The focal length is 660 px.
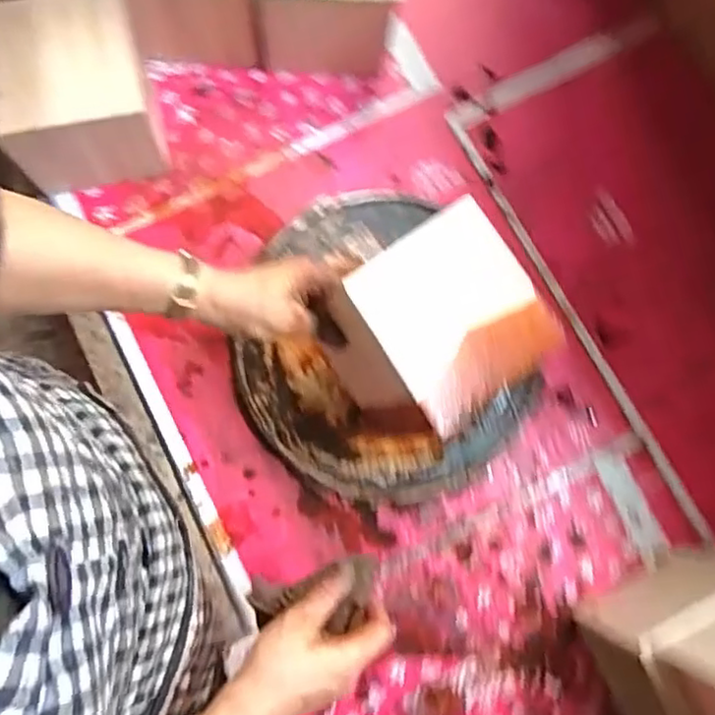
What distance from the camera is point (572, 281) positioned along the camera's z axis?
69.9 cm

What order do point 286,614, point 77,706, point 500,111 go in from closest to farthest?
1. point 77,706
2. point 286,614
3. point 500,111

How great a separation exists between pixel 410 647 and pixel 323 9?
1.878 feet

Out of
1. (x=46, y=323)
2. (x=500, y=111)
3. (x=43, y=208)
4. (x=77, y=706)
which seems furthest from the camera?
(x=500, y=111)

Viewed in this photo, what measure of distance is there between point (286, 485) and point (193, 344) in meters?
0.162

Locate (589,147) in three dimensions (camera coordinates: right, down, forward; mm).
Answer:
(243, -222, 699)

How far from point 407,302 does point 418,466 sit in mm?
219

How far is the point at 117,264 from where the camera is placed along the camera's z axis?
0.442 meters

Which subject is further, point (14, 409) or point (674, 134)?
point (674, 134)

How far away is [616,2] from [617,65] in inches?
5.86

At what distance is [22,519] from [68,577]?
0.034 m

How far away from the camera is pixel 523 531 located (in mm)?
646

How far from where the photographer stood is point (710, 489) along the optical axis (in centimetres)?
66.5

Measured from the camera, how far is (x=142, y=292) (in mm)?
451

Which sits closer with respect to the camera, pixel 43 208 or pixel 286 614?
pixel 43 208

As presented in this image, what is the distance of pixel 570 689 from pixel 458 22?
0.790 m

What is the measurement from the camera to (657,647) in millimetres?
507

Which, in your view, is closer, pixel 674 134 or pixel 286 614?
pixel 286 614

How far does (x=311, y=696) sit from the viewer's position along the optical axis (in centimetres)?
45.3

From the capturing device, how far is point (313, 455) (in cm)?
62.7

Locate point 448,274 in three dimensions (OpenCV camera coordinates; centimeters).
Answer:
(6.5, -6.0, 47.6)

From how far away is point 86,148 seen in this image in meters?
0.574

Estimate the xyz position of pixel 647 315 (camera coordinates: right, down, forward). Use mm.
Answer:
(286, -43, 674)
